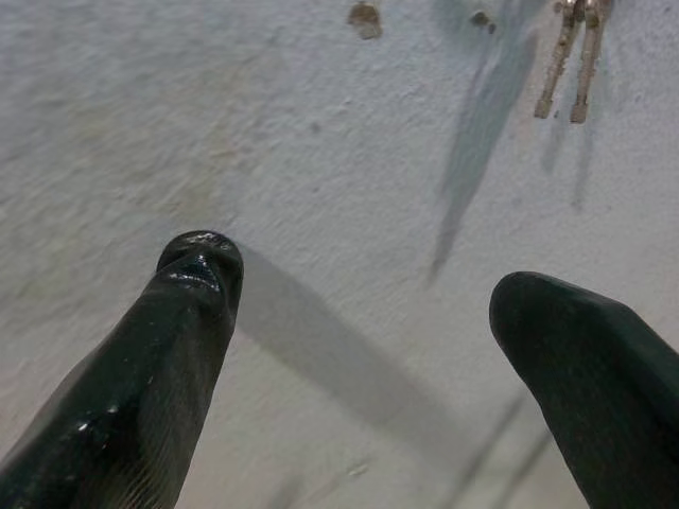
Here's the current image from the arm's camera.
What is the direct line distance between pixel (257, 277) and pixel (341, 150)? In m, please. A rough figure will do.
0.04 m
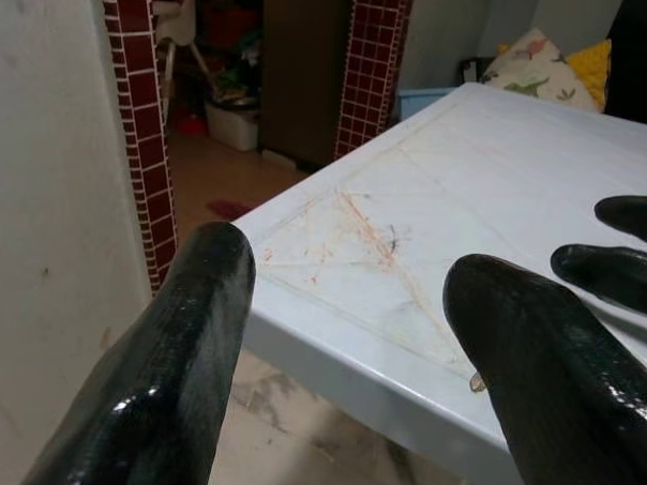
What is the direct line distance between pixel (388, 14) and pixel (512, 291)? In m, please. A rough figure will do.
1.33 m
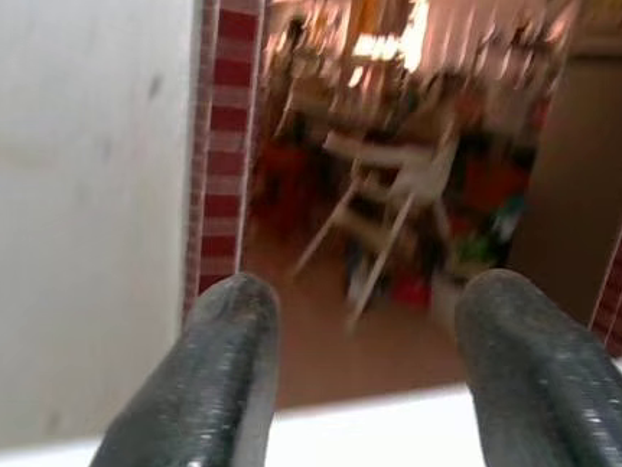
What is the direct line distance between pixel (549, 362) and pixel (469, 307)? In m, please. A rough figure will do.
0.03 m
